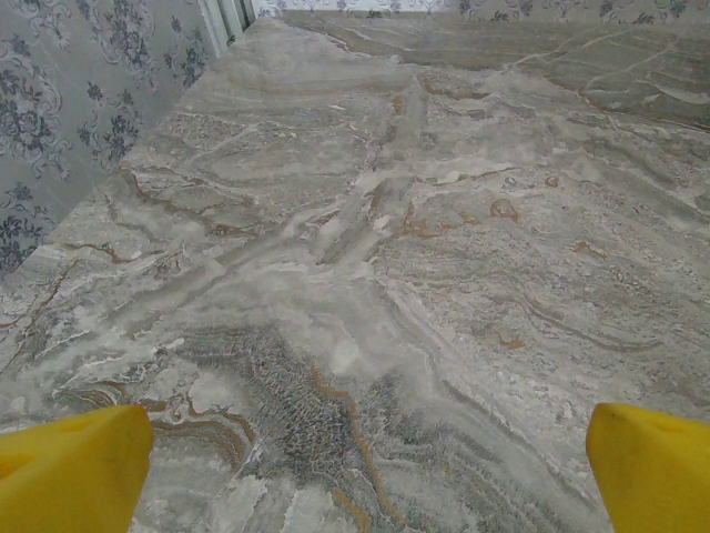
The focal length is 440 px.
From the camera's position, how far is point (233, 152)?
0.270 m

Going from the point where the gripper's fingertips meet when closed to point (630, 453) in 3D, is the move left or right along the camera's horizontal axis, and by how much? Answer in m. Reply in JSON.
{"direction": "right", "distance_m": 0.048}

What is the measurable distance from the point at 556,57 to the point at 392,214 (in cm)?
19.5

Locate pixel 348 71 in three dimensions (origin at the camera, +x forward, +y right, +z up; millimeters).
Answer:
(321, -9, 145)

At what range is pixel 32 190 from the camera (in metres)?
0.284

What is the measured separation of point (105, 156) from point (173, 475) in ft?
0.913

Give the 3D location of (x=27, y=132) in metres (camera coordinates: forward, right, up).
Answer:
(0.275, -0.213, 0.086)

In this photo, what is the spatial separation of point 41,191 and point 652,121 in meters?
0.389

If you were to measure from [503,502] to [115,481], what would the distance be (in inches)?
4.37

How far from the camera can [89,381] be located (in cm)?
17.6

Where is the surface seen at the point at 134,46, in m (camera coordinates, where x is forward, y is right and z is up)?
(0.347, -0.182, 0.178)

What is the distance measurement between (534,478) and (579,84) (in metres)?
0.252

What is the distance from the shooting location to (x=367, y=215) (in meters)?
0.223

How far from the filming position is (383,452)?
14.9 centimetres

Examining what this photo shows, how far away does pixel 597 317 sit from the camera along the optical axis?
0.571 ft

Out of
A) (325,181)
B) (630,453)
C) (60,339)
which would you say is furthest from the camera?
(325,181)

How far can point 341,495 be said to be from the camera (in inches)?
5.56

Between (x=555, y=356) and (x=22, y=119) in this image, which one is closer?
(x=555, y=356)

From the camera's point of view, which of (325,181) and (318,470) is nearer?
(318,470)

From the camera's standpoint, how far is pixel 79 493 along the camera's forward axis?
0.239 ft

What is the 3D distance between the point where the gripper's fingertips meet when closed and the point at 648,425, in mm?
53

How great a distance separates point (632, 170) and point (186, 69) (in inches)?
15.02

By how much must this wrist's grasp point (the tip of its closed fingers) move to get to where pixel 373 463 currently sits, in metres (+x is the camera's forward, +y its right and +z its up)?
(0.054, 0.003, -0.031)

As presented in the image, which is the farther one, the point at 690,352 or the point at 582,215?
the point at 582,215

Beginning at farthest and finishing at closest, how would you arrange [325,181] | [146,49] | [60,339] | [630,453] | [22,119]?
[146,49] → [22,119] → [325,181] → [60,339] → [630,453]

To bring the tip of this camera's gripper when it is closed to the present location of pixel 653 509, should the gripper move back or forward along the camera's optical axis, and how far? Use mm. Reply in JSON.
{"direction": "back", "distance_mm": 19}

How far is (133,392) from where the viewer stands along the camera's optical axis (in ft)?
0.562
